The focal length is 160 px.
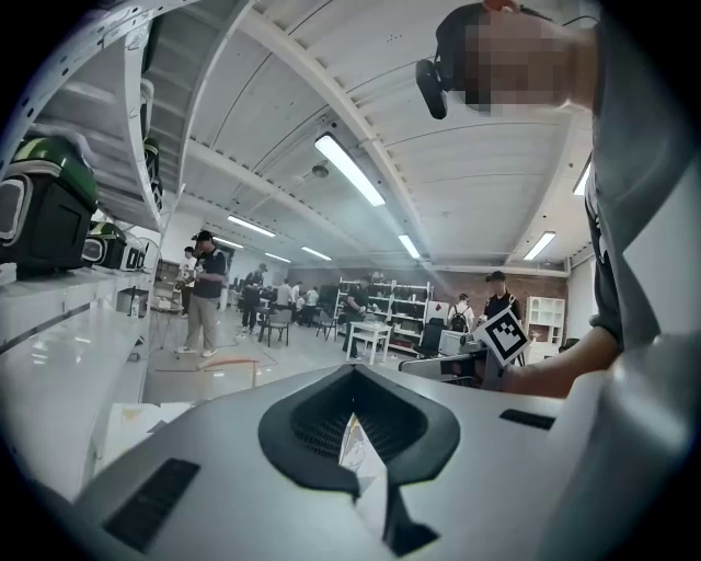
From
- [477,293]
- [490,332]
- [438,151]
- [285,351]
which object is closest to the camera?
[490,332]

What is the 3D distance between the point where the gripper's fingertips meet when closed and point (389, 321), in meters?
4.498

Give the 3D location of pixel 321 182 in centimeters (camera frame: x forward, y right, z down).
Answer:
(241.7, -45.5, -158.8)

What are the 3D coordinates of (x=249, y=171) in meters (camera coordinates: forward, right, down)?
(2.172, -1.645, -1.794)

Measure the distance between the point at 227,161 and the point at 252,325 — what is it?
342.0 cm

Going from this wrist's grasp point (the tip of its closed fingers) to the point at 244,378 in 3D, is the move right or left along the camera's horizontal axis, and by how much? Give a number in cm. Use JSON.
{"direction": "left", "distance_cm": 131.6}

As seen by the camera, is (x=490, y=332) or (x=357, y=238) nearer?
(x=490, y=332)

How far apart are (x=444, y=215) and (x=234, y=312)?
243.57 inches

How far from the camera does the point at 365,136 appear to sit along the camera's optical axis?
4.248ft

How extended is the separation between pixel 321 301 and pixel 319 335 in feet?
3.144

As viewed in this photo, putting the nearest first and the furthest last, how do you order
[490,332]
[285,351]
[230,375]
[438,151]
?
[490,332]
[438,151]
[230,375]
[285,351]

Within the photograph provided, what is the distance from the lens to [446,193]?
6.811 feet

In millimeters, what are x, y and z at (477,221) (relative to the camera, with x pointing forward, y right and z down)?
(2488, 2321, -1077)

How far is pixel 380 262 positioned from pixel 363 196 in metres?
2.419

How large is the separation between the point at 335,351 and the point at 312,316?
5.009 ft

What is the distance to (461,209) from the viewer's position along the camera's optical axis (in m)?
2.323

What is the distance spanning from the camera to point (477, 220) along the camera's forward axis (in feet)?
8.072

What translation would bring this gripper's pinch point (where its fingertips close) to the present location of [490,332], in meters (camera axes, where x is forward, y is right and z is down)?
(0.071, 0.184, 0.018)

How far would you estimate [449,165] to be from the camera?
1595 millimetres

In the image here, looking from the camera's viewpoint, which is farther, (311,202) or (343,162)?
(311,202)

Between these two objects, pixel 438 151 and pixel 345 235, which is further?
pixel 345 235

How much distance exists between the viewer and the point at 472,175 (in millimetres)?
1613

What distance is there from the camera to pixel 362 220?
3.465 meters

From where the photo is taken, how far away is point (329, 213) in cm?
335.4

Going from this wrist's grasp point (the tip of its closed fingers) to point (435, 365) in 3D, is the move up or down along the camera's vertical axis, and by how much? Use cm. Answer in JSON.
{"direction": "down", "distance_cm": 6.7}

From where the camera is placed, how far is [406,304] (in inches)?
166.99

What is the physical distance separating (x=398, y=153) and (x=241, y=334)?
4.210 m
